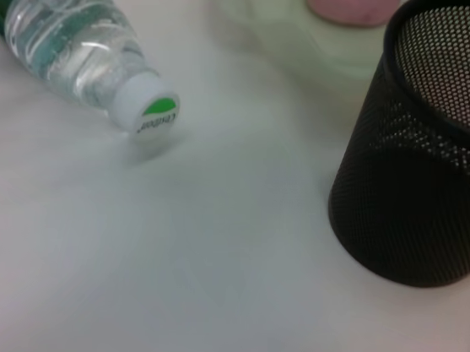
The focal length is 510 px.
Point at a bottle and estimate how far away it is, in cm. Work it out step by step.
Pixel: (77, 44)
Opposite edges: (47, 83), (124, 16)
Span in pixels = sqrt((124 - 47)^2 + (83 - 16)^2) = 102 px
Real span ≈ 5.5 cm
Distance from the camera = focal length * real span / span in pixels = 510 * 5.5 / 102 = 27.5 cm
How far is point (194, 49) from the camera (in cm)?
33.4
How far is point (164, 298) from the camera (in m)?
0.236
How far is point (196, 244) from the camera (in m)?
0.253
